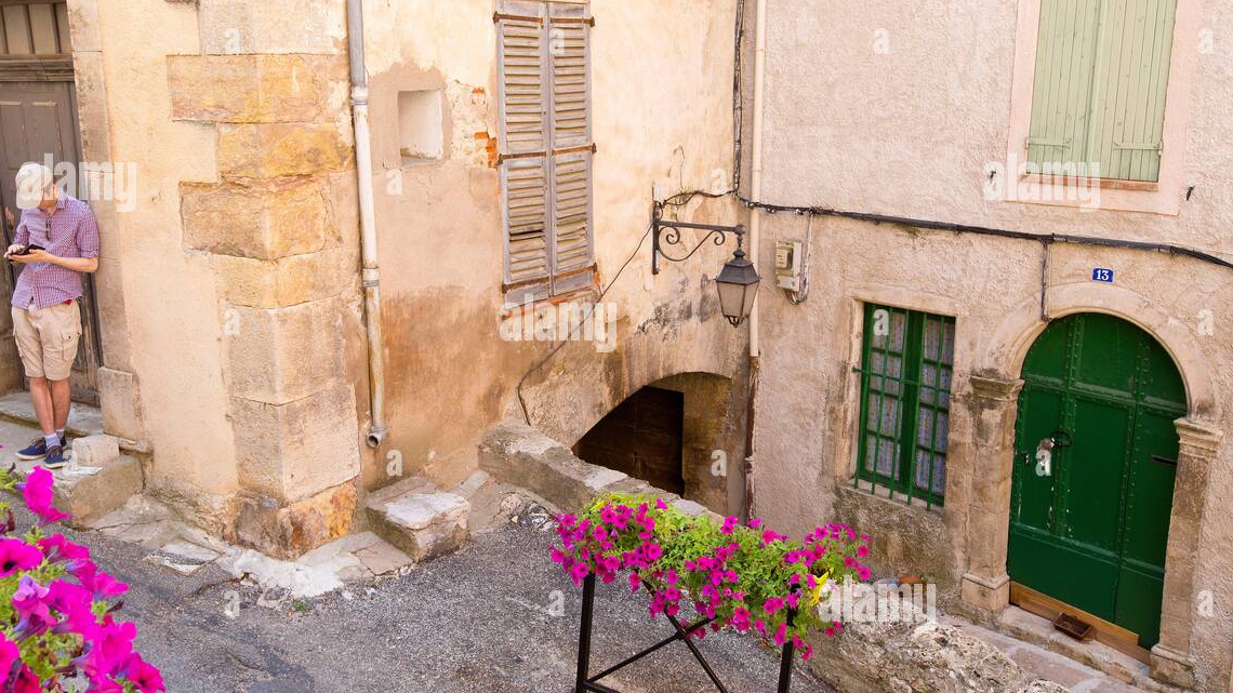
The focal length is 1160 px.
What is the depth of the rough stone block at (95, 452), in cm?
642.2
